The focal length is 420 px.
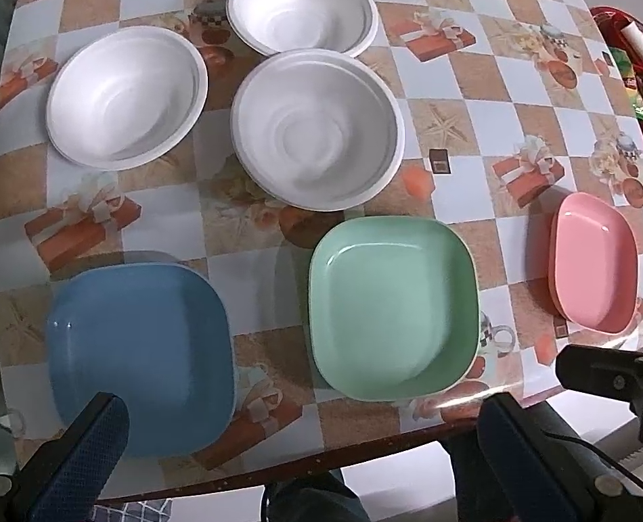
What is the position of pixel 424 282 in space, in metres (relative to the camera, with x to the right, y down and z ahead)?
(0.089, 0.018, 0.352)

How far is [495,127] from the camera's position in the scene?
39.3 centimetres

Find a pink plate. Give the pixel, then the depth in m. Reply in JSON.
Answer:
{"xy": [593, 264], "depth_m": 0.398}

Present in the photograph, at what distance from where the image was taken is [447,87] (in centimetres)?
38.8

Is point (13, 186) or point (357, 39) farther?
point (357, 39)

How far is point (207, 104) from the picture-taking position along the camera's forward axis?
1.102ft

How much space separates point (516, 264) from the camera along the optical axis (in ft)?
1.232

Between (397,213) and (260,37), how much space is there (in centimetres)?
20.7

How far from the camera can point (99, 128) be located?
12.17 inches

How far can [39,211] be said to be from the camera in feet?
0.959

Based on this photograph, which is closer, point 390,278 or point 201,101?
point 201,101

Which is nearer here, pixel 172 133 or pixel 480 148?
pixel 172 133

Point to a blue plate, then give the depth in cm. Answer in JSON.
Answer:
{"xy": [139, 358], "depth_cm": 29.2}

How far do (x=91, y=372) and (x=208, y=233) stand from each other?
0.148 meters

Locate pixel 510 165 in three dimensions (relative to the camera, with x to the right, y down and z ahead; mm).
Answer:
(194, -99, 390)

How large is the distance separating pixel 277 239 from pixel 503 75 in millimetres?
322

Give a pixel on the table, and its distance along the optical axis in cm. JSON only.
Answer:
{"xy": [448, 39], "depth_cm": 40.0}

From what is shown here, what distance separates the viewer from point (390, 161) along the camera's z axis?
1.065 ft

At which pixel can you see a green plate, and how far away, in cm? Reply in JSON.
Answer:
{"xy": [394, 306], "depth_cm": 34.4}

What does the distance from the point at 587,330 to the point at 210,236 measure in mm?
395

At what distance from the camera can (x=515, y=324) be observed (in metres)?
0.365
